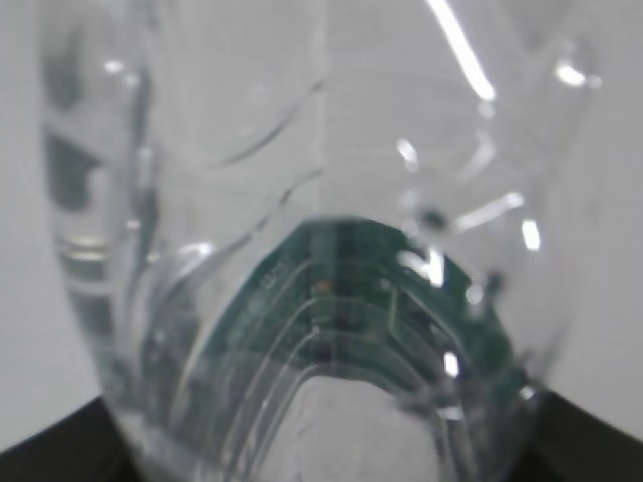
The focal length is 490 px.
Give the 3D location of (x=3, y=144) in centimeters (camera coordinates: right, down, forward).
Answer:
(-16.9, -4.2, 26.2)

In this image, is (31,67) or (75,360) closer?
(31,67)

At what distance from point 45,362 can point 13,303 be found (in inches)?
2.26

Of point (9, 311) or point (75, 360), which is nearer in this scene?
point (9, 311)

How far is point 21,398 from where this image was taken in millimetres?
310

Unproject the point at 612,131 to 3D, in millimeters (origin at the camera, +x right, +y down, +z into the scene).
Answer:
(168, -54, 290)

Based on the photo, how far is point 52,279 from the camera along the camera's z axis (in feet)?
1.046

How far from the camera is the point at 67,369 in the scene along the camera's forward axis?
35.0 centimetres

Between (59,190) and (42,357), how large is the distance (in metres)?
0.113

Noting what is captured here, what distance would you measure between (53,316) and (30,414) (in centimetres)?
6.3

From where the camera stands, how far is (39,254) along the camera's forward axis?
0.996 ft

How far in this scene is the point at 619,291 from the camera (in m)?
0.288

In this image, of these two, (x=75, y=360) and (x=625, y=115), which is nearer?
(x=625, y=115)

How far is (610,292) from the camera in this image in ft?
0.948

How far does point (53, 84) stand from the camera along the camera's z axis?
0.922 ft

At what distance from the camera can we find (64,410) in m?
0.355

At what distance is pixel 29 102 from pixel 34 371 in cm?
16.8

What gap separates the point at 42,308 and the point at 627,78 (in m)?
0.381

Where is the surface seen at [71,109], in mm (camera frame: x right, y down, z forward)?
(-145, -65, 286)

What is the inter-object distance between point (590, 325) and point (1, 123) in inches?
13.51

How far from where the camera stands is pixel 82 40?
281 millimetres
